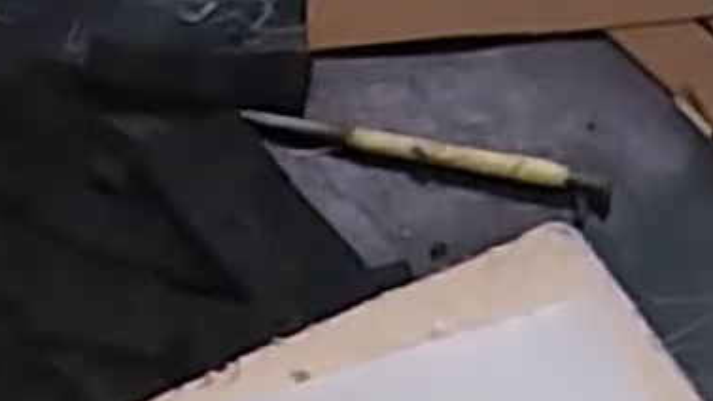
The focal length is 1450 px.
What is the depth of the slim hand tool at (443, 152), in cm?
36.6
